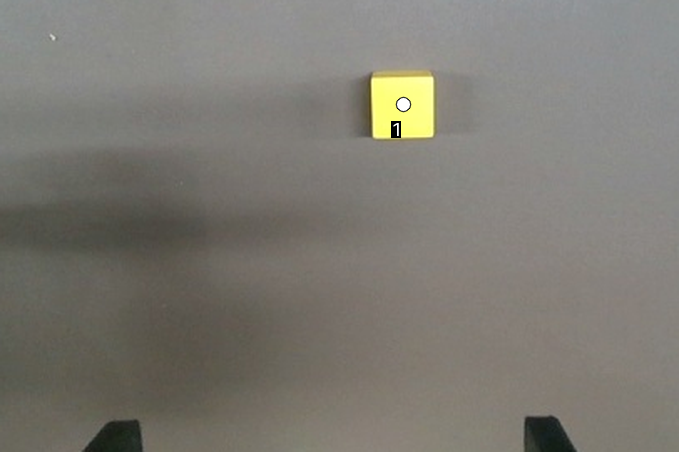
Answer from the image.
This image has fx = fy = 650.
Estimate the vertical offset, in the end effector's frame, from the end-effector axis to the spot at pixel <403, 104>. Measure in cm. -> 8.9 centimetres up
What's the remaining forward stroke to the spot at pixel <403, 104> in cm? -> 36.9 centimetres
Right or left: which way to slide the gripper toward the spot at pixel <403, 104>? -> right
